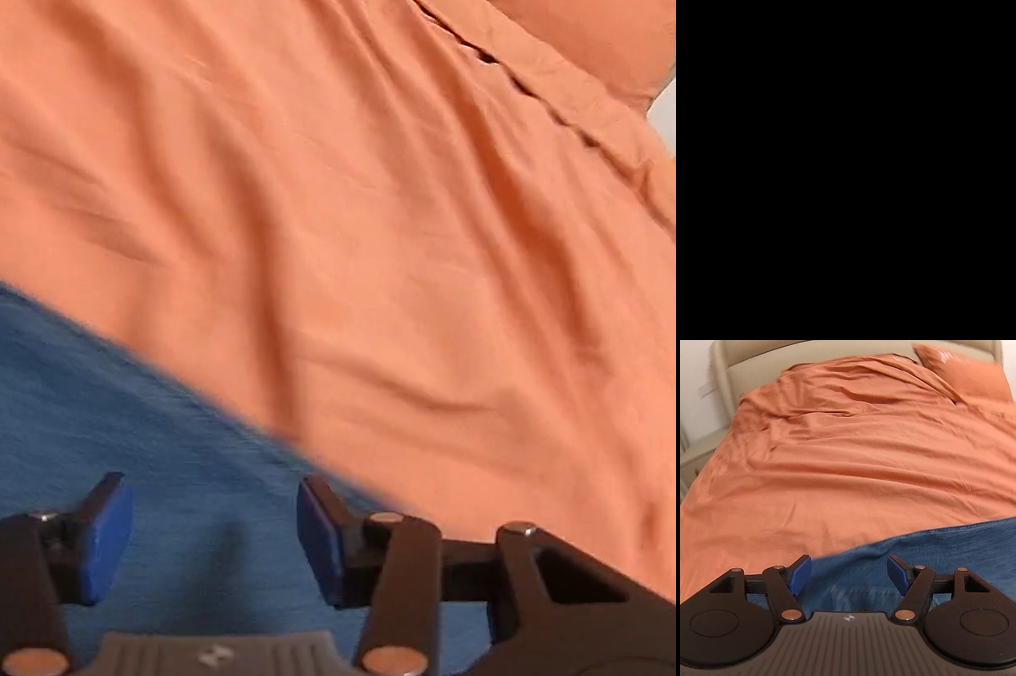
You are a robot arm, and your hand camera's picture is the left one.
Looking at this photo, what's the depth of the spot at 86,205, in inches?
Around 9.1 in
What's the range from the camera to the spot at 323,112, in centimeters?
Around 36.0 cm
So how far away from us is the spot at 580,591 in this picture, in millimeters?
Around 81 mm
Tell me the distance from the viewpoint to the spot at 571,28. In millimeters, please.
Around 764 mm
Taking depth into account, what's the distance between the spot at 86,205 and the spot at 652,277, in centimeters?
Around 50.7 cm
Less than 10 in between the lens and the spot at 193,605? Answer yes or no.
Yes
